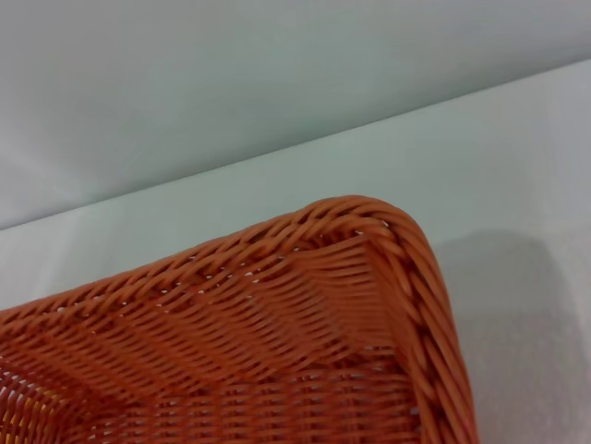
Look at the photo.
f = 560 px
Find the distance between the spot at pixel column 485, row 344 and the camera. 0.265 metres
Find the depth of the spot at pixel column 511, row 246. 0.283 metres
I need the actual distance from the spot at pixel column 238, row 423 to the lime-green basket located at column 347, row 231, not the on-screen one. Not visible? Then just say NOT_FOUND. NOT_FOUND
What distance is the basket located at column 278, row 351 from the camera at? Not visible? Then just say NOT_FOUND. 0.300 metres
